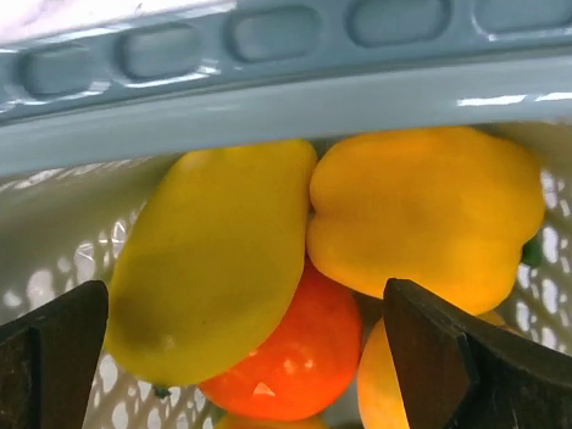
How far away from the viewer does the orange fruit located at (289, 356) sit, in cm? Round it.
Approximately 18 cm.

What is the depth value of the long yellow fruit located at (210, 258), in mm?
Approximately 142 mm.

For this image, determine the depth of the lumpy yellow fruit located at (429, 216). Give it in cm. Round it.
Approximately 16 cm.

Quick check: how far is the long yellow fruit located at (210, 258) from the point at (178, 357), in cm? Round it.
Approximately 3 cm.

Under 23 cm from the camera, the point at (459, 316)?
Yes.

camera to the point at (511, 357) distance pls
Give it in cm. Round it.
Approximately 8 cm.

